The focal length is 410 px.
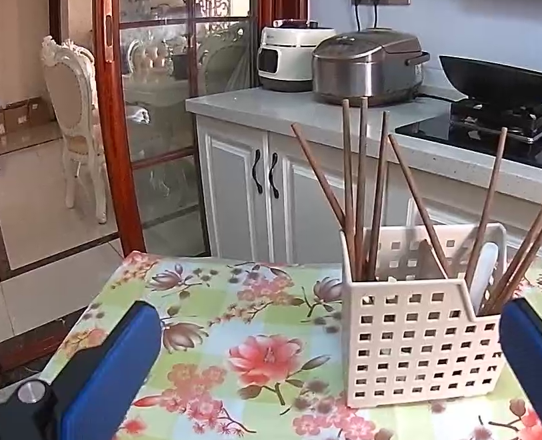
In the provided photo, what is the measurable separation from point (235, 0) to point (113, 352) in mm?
1696

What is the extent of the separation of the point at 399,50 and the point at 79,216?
221.1 cm

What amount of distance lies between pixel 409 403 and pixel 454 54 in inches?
46.23

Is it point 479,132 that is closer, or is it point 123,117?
point 479,132

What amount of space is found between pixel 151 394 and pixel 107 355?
0.324 m

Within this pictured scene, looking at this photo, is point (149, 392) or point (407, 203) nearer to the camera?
point (149, 392)

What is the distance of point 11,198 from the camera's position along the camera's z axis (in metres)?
2.808

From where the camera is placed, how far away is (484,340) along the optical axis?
300 mm

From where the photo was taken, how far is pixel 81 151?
2321 millimetres

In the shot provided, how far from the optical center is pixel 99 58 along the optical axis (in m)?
1.210

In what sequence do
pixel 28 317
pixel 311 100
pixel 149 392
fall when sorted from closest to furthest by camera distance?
pixel 149 392
pixel 311 100
pixel 28 317

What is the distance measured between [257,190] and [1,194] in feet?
9.133

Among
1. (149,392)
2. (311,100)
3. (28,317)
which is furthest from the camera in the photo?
(28,317)

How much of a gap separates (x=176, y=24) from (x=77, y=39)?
12.438ft

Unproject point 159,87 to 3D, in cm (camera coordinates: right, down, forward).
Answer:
(-42.3, -47.7, 142.5)

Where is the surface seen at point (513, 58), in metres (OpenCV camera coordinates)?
(0.715, -0.483, 1.008)

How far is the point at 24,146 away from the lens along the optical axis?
13.399ft

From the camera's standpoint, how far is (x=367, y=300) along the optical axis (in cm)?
28.5

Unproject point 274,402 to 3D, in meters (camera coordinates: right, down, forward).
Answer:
(-0.001, 0.171, 0.360)

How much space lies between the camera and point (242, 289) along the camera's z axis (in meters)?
0.529

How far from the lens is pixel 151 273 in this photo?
569 mm

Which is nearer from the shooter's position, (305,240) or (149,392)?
(149,392)

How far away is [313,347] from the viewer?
42.4 cm
